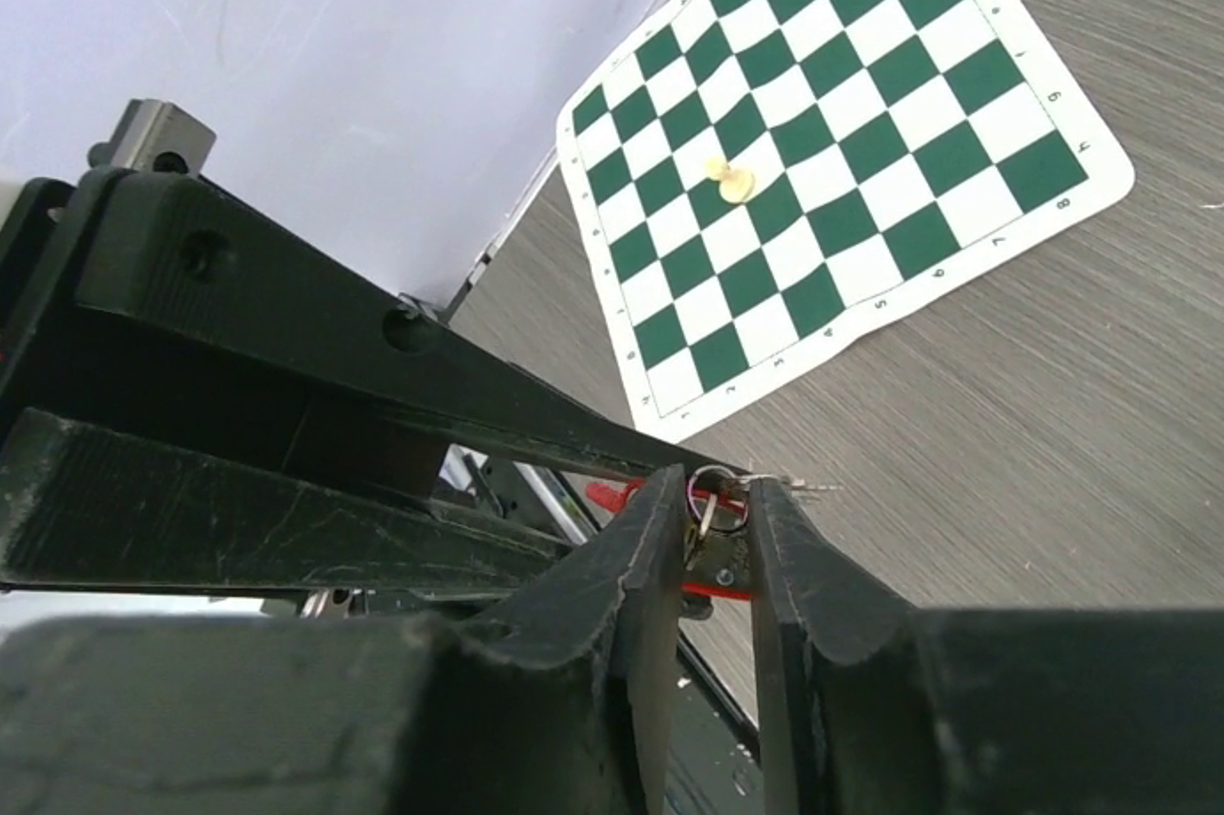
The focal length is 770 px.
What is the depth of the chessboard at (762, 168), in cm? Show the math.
Real size: about 33.3 cm
Edges: (591, 263), (1032, 20)
Size in the image = sqrt((1032 - 591)^2 + (263 - 20)^2) = 504 px
Depth = focal length * real size / size in the image = 770 * 33.3 / 504 = 50.9 cm
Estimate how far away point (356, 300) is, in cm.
12.9
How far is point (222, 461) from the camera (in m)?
0.115
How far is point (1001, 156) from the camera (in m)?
0.435
